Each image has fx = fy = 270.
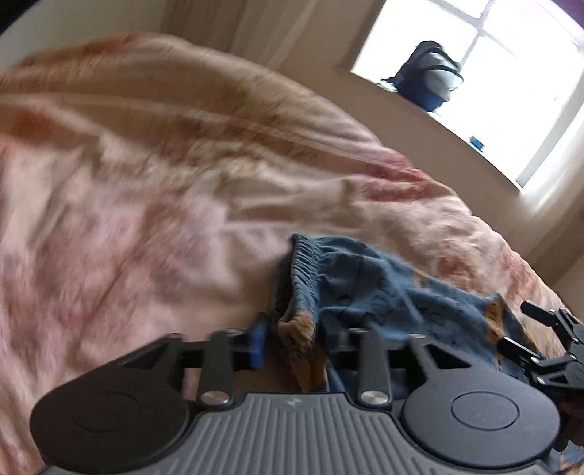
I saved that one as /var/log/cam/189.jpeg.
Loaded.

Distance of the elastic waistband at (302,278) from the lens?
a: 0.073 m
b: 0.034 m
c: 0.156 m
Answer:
c: 0.156 m
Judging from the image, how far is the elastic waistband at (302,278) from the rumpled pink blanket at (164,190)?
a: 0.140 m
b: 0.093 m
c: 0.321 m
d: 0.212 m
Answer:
a: 0.140 m
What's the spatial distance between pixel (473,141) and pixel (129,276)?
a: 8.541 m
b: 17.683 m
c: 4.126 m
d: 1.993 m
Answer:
d: 1.993 m
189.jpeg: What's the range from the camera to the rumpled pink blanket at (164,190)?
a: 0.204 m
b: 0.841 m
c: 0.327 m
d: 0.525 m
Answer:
a: 0.204 m
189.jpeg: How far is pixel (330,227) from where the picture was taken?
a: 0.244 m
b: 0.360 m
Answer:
a: 0.244 m
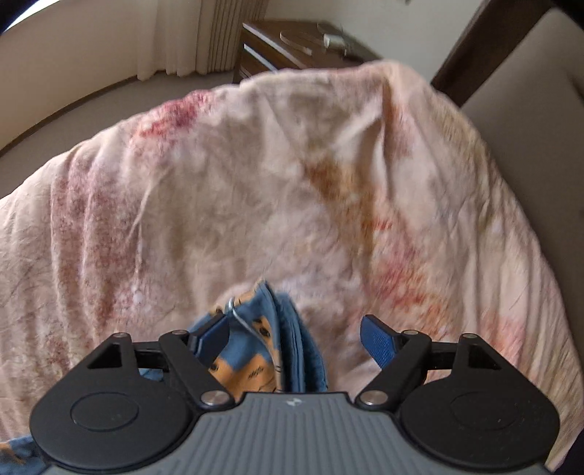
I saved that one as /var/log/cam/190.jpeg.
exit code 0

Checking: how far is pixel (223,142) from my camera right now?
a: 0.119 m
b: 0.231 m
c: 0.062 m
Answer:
b: 0.231 m
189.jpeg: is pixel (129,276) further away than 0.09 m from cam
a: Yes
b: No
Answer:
a: Yes
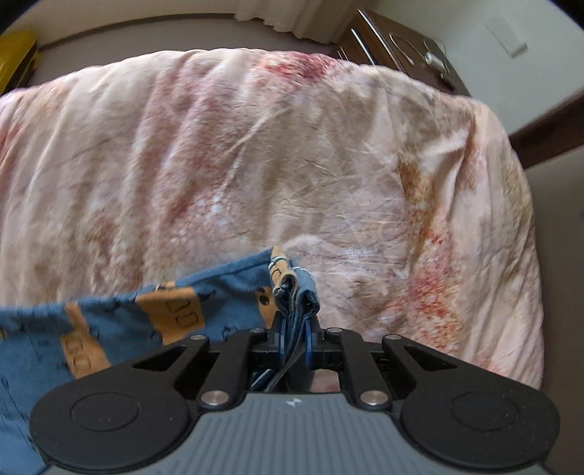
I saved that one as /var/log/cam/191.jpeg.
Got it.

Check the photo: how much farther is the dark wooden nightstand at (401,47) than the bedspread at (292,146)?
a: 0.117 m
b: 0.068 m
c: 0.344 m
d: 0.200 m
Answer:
c: 0.344 m
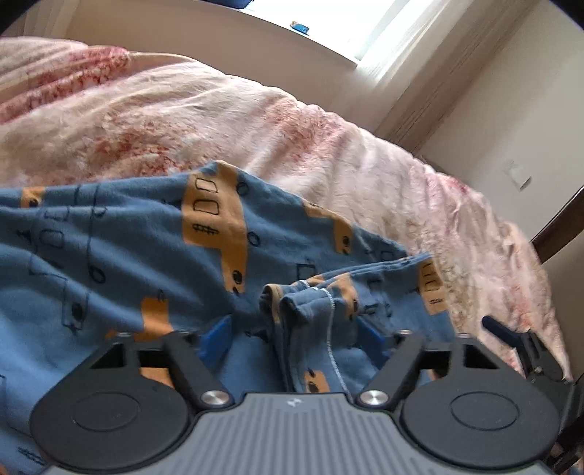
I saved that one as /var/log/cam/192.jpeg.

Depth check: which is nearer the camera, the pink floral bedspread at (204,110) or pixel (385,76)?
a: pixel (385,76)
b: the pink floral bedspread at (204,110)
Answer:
b: the pink floral bedspread at (204,110)
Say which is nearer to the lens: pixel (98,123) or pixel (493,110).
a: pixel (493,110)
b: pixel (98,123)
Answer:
b: pixel (98,123)
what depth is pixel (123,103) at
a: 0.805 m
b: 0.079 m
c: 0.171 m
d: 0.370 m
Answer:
c: 0.171 m
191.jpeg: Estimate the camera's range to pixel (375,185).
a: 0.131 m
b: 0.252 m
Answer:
b: 0.252 m
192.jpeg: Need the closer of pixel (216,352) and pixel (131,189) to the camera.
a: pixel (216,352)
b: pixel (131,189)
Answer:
a: pixel (216,352)
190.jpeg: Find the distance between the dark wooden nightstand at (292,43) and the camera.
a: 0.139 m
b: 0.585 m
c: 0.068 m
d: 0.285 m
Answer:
b: 0.585 m
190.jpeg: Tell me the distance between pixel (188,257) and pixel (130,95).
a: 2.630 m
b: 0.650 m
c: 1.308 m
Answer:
c: 1.308 m
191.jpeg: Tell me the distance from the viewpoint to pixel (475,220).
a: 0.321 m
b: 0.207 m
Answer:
a: 0.321 m
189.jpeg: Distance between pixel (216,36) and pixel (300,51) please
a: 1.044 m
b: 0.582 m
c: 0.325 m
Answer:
b: 0.582 m
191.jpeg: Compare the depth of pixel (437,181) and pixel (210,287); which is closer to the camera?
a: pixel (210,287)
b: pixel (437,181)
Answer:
a: pixel (210,287)
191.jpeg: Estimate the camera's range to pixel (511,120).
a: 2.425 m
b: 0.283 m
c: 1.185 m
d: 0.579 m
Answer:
d: 0.579 m
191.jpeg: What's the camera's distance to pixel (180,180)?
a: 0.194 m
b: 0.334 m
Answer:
a: 0.194 m
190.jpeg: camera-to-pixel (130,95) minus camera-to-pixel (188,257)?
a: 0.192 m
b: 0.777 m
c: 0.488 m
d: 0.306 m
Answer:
b: 0.777 m
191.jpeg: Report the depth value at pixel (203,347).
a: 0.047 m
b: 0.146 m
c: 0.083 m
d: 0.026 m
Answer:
c: 0.083 m
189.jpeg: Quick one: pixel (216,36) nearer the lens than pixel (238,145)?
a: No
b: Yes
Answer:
a: No
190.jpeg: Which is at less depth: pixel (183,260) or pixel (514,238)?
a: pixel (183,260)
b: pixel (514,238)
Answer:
a: pixel (183,260)
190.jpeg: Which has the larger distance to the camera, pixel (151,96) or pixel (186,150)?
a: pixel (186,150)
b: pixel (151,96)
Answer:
b: pixel (151,96)
